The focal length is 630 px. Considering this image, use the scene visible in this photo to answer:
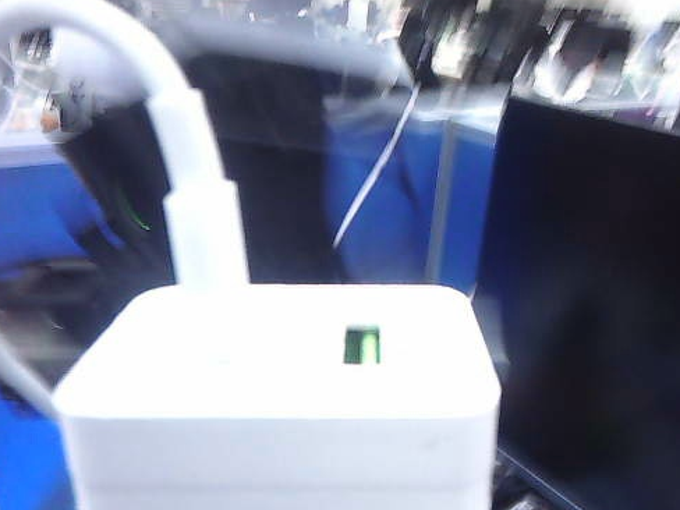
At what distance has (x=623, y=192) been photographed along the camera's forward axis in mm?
477

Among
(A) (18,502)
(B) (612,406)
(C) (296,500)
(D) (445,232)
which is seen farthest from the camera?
(D) (445,232)

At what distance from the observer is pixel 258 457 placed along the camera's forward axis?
7.4cm

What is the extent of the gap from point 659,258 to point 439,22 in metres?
2.238

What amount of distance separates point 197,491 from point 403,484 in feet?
0.080

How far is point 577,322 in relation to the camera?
0.536 metres

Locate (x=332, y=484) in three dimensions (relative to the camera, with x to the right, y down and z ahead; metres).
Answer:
(-0.001, 0.027, 0.074)

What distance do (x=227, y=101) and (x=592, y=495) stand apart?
1.721 feet

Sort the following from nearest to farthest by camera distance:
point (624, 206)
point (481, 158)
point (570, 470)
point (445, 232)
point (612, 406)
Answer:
point (624, 206)
point (612, 406)
point (570, 470)
point (481, 158)
point (445, 232)

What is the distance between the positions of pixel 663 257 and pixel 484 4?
92.01 inches

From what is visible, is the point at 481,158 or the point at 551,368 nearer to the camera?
the point at 551,368

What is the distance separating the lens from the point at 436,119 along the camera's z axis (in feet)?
2.721

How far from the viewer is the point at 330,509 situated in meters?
0.075

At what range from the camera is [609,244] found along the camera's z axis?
0.495m

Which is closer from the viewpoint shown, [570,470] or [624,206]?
[624,206]

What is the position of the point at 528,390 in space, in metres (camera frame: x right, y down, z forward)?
(0.181, 0.131, 0.597)

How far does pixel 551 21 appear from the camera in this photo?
2624 mm

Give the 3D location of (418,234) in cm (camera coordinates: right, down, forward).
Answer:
(11.4, -2.9, 91.3)

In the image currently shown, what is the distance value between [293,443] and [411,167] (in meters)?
0.803

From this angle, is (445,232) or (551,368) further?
(445,232)

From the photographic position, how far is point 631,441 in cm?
51.2

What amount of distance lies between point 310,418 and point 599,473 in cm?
55.7

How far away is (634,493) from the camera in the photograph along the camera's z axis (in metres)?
0.520
